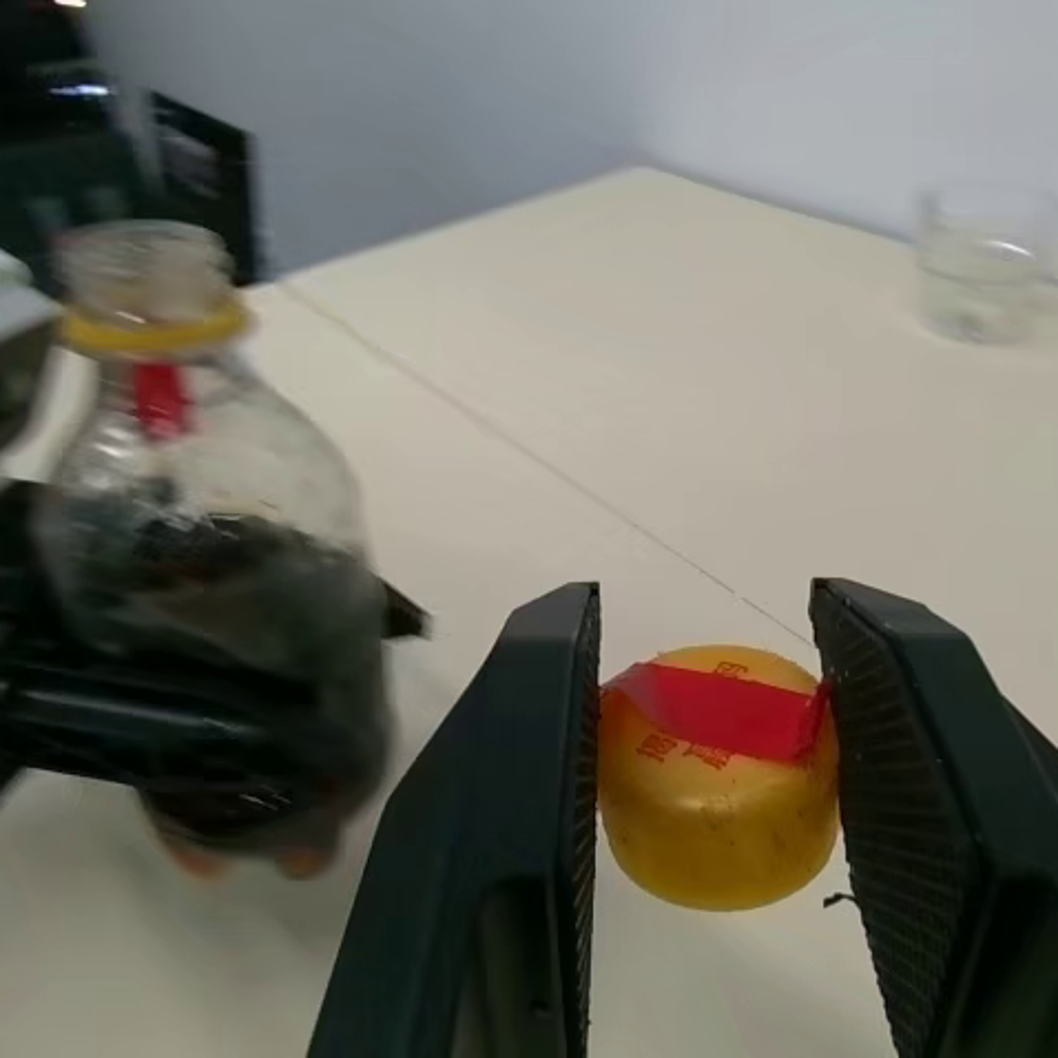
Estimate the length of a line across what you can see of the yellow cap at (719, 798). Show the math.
True size ≈ 2.8 cm
Edge pixels: (719, 645), (719, 910)
Apparent size = 910 − 645 = 265 px
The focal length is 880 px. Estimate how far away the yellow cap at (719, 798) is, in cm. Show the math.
Distance from the camera = focal length × true size / apparent size = 880 × 2.8 / 265 = 9.3 cm
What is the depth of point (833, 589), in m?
0.099
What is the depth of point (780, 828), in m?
0.083
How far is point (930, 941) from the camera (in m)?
0.066
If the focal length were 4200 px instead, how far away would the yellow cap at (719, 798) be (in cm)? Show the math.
Distance from the camera = focal length × true size / apparent size = 4200 × 2.8 / 265 = 44.4 cm
